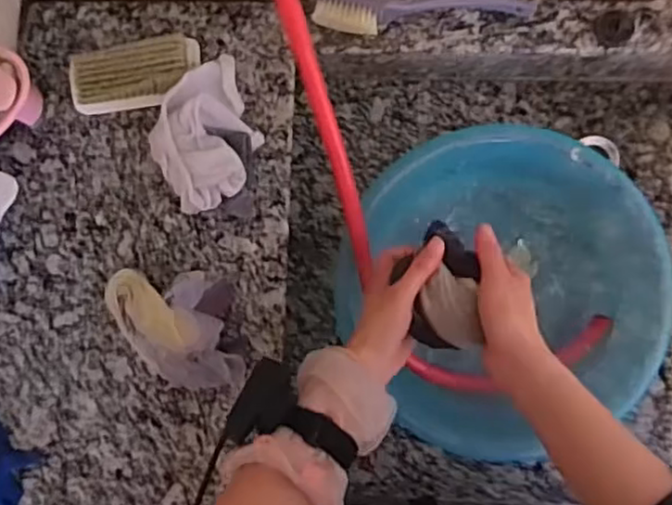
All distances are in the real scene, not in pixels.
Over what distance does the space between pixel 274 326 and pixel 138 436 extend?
0.590ft

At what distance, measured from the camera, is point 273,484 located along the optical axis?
49.8 centimetres

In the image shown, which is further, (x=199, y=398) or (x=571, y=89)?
(x=571, y=89)

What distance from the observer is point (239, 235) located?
2.288 feet

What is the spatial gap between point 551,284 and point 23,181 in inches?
25.22

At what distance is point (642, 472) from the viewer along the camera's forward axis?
476 millimetres

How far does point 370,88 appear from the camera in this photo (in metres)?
0.873

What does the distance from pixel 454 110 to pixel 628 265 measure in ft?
0.914

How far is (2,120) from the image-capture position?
64.6 cm

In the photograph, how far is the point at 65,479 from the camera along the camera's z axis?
683mm

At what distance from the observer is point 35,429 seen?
2.256 feet

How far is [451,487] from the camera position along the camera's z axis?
2.750 ft

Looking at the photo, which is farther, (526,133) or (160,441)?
(526,133)

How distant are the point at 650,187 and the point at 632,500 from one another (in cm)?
49.8

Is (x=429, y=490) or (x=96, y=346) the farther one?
(x=429, y=490)

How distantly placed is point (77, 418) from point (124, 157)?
10.90 inches

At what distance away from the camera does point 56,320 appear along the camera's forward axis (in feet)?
2.287

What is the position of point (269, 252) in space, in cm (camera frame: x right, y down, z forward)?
(-6.9, 0.0, 69.5)

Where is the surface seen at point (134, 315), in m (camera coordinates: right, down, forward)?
(-0.193, 0.060, 0.640)

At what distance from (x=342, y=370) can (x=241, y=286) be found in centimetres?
17.8

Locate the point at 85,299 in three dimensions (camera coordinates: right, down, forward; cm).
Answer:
(-26.2, 4.9, 69.5)
